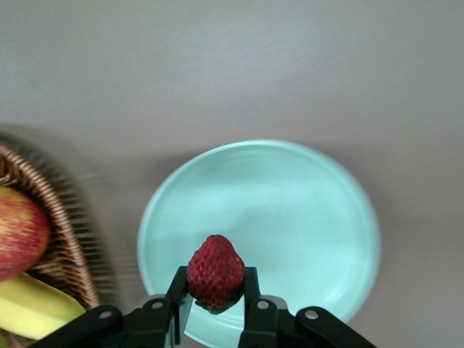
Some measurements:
Say the depth of the red apple at pixel <18, 232>. In mm, please.
Answer:
202 mm.
Check whether the strawberry at pixel <215, 272> measures more than 50 mm from side to side. (yes/no)
Answer:
No.
Give the 3D distance separating the red apple at pixel <18, 232> and the strawberry at pixel <215, 272>. In mm, please.
Answer:
161 mm.
Is the strawberry at pixel <215, 272> farther from the camera than the plate at pixel <290, 210>, or is it the other way around?
Answer:
The plate.
